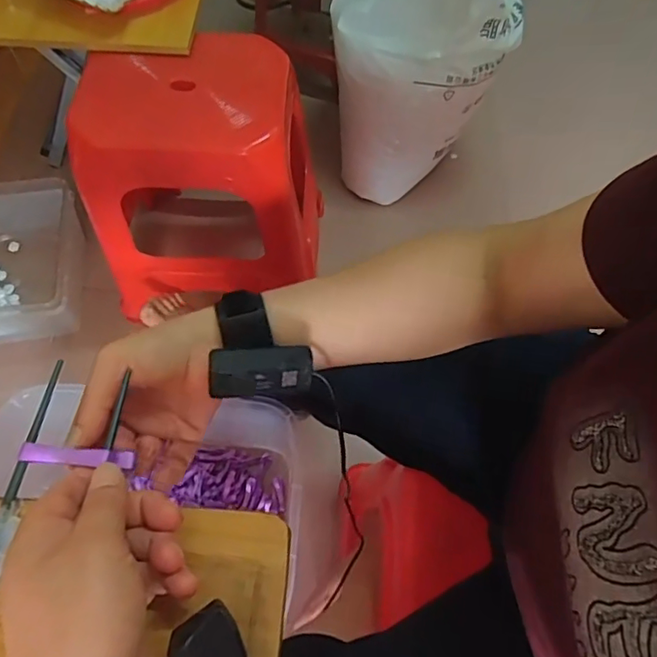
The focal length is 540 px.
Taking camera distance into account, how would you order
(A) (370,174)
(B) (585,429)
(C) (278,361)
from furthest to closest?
(A) (370,174) > (C) (278,361) > (B) (585,429)

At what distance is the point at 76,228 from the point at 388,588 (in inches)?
39.18

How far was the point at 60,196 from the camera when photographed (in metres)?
1.16

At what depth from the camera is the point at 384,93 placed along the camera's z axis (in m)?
1.04

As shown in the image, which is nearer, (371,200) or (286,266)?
(286,266)

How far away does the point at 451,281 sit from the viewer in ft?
1.27

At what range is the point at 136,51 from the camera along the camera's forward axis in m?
0.82

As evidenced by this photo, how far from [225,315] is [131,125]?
51.5 cm

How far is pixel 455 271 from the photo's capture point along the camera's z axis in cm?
38.6

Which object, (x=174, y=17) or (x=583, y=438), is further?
(x=174, y=17)

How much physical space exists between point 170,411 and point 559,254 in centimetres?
29.4

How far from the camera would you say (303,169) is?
1054mm

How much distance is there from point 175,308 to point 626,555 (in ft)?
2.92

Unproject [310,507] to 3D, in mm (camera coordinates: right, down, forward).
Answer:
(-30, 329, 1040)

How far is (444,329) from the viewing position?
1.317ft

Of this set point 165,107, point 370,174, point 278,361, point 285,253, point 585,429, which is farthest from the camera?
point 370,174

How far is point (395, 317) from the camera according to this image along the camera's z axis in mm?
395

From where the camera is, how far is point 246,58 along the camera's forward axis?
85.2cm

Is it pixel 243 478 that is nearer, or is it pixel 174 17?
pixel 174 17

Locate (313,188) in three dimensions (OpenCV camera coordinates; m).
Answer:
(-0.030, -0.301, 1.125)

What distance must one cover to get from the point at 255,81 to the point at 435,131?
47.4 centimetres

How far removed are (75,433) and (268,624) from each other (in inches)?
6.44

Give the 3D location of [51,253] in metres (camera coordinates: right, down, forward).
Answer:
(-0.612, -0.172, 1.217)
